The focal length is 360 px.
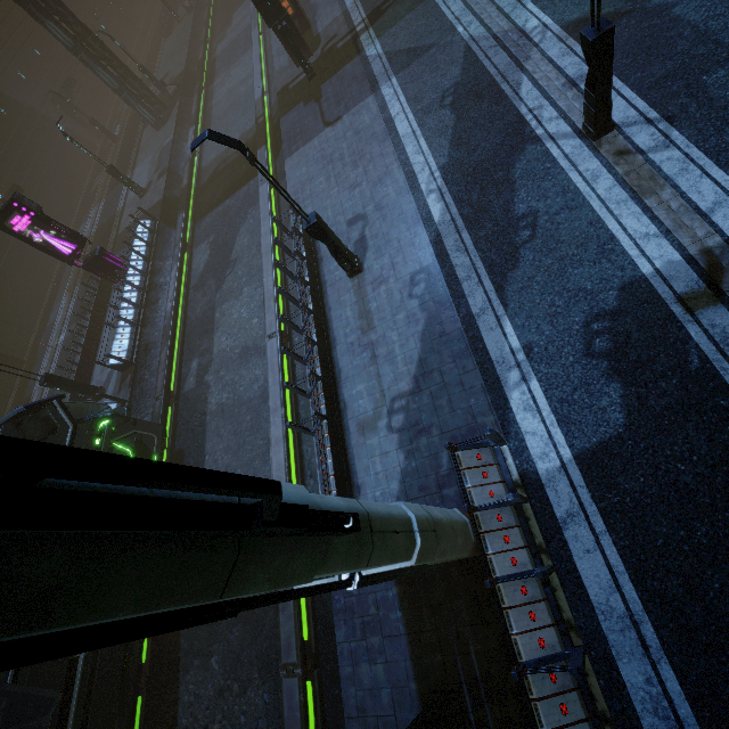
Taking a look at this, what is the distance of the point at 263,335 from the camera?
1527 centimetres

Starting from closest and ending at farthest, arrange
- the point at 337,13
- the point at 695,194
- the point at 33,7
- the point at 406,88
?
the point at 695,194 < the point at 406,88 < the point at 337,13 < the point at 33,7

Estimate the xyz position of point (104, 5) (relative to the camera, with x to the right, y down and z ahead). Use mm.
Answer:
(-36953, -51022, 51750)

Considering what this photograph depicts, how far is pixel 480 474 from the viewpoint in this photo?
292 inches

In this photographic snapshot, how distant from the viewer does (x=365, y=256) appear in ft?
40.4

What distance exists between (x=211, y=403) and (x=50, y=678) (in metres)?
8.91

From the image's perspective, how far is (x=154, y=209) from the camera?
79.7 ft

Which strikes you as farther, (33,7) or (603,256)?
(33,7)

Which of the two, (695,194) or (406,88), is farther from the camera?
(406,88)

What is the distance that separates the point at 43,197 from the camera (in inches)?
1287

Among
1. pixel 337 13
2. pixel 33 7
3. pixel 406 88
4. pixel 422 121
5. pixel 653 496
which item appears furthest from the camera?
pixel 33 7

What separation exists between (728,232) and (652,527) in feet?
19.7

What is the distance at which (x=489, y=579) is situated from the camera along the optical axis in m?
6.16

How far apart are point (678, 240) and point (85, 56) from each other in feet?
122

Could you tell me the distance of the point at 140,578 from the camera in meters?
1.77

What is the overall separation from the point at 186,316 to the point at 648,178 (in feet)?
63.2

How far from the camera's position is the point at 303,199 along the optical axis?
1552 centimetres

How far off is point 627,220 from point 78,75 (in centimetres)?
5970

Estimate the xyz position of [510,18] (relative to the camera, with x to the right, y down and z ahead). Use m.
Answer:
(5.25, -12.40, 13.07)

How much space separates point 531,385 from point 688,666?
4.98m

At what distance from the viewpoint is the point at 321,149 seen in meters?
16.3

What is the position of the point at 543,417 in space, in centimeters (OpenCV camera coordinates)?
(380, 112, 773)
